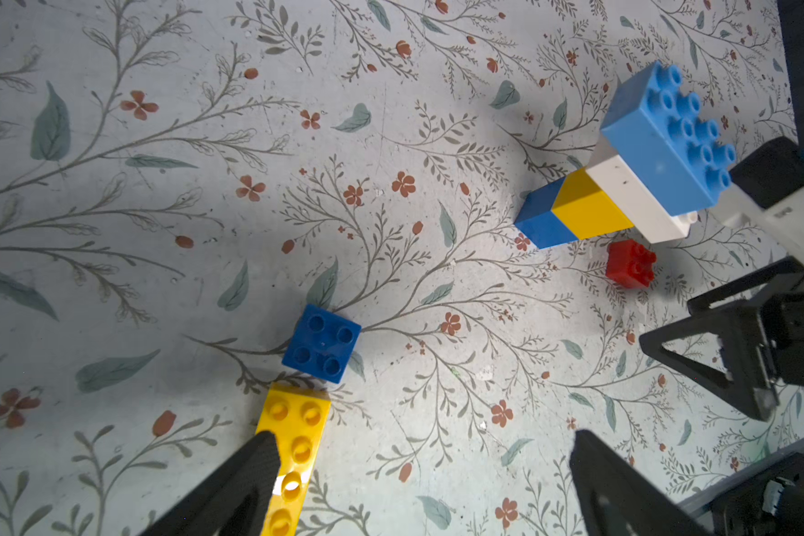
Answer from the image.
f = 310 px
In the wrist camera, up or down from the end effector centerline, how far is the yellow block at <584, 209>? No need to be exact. 35 mm up.
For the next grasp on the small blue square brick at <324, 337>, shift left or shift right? Left.
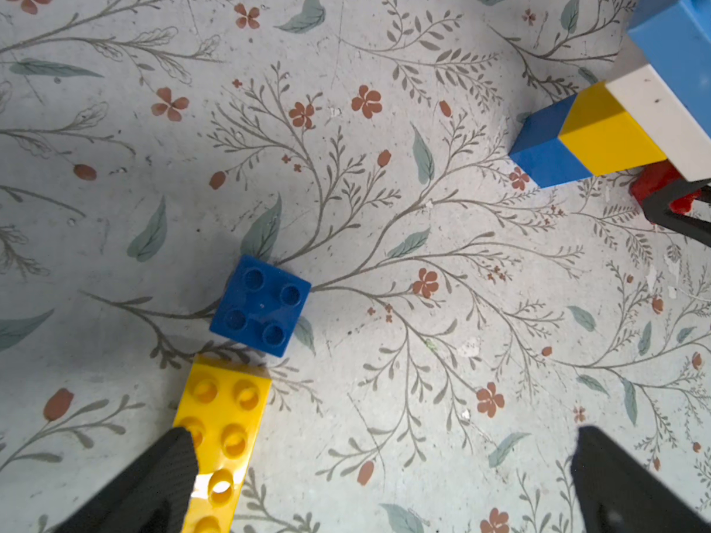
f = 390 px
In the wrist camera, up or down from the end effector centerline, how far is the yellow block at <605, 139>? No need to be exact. 37 mm up.
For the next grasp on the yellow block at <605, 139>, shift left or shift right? Right.
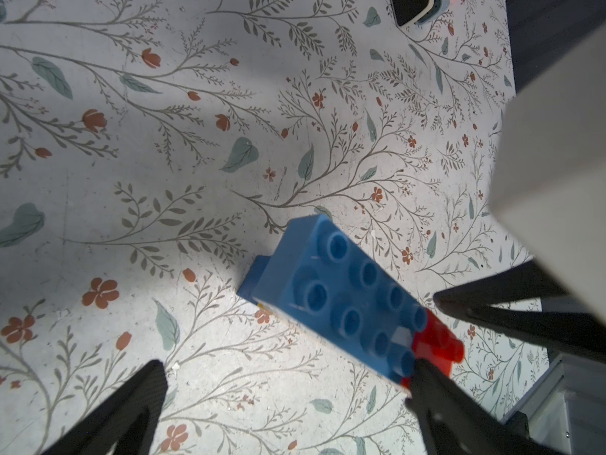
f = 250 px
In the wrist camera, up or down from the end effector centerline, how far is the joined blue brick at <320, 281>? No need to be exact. 42 mm up.
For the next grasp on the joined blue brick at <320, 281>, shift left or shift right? Right.
